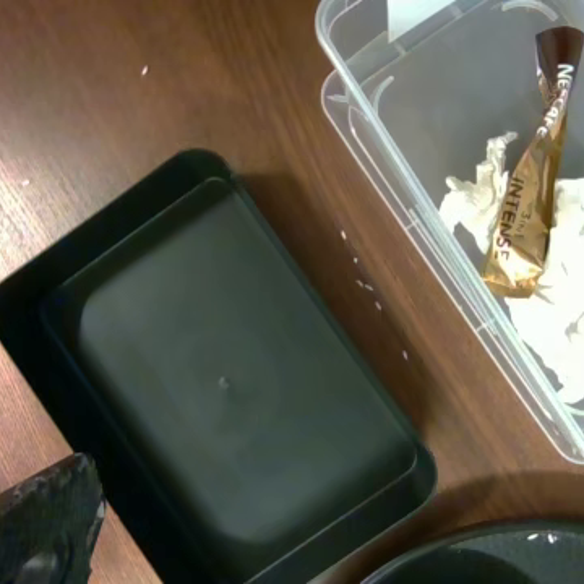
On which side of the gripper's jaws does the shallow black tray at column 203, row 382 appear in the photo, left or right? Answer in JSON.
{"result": "left"}
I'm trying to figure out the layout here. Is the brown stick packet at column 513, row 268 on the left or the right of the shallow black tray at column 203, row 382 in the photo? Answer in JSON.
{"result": "right"}
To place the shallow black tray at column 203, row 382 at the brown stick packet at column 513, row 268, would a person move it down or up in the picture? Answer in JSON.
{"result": "up"}
